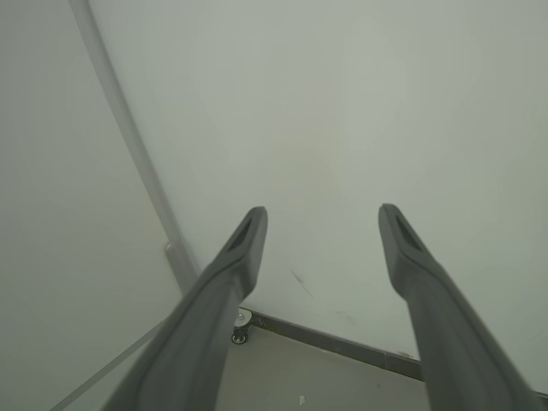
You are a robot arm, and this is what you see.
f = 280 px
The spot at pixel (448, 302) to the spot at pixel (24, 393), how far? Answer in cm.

74.5 centimeters

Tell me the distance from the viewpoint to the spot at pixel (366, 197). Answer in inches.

15.5 inches

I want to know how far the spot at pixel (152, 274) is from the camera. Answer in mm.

702 millimeters

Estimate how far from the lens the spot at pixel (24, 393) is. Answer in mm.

531 millimeters

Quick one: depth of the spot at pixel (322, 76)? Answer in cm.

35.7 centimeters

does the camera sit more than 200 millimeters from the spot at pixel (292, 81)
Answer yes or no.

yes

